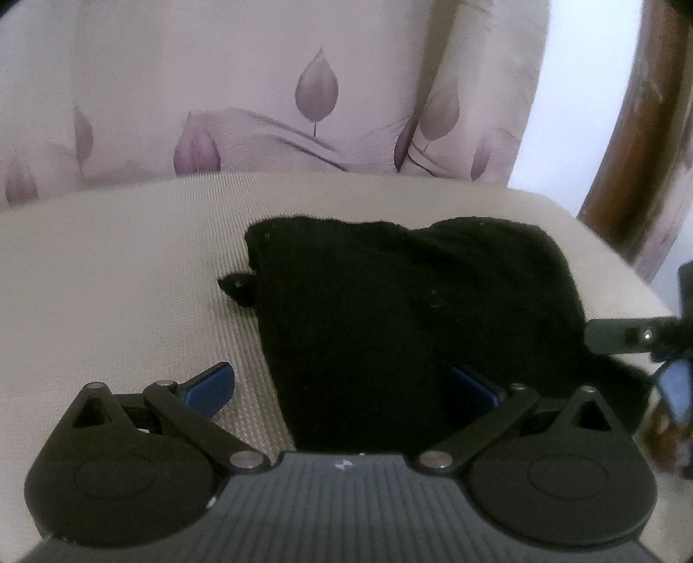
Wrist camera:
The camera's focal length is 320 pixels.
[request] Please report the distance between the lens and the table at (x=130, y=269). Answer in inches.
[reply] It's 8.1 in away.
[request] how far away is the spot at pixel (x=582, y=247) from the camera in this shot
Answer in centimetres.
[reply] The camera is 39.7 cm from the spot at pixel (x=582, y=247).
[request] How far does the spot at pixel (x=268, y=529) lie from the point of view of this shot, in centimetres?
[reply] I'd estimate 4.1 cm.
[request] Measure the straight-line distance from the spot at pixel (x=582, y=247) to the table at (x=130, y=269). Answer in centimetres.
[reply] Best guess: 56.3 cm.
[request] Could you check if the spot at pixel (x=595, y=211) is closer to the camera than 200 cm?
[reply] yes
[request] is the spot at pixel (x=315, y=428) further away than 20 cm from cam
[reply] no
